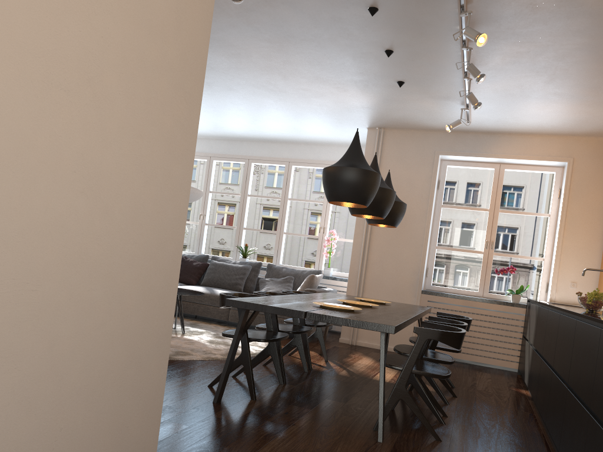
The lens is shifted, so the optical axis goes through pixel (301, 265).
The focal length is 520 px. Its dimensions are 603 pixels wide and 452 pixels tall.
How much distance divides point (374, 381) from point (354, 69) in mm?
2844

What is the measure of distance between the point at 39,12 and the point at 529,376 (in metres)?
4.88

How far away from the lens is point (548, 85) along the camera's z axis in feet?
15.0

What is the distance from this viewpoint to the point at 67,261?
1.23m

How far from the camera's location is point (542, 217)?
52.3m

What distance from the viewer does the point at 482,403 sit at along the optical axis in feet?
14.2

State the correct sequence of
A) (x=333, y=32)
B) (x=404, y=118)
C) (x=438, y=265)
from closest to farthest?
(x=333, y=32) < (x=404, y=118) < (x=438, y=265)

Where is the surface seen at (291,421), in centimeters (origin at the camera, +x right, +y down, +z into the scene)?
(-6, 95, 317)

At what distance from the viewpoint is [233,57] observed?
489 cm

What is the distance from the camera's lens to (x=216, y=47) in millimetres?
4690

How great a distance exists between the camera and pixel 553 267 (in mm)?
5948

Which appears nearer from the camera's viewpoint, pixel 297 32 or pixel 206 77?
pixel 297 32

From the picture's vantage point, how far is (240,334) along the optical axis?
11.2 ft

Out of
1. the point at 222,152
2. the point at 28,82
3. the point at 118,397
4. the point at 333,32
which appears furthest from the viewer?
the point at 222,152

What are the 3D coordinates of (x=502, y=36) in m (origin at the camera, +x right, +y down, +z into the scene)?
(1.46, -1.66, 3.78)

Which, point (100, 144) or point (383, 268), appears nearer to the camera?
point (100, 144)

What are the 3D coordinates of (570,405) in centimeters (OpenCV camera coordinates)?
(149, 78, 288)

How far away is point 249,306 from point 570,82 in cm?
340

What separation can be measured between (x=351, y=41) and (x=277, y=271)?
3.77m

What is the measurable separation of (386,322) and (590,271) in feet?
12.7

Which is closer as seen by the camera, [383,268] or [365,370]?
[365,370]

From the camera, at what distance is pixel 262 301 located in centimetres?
344

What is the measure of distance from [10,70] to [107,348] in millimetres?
722
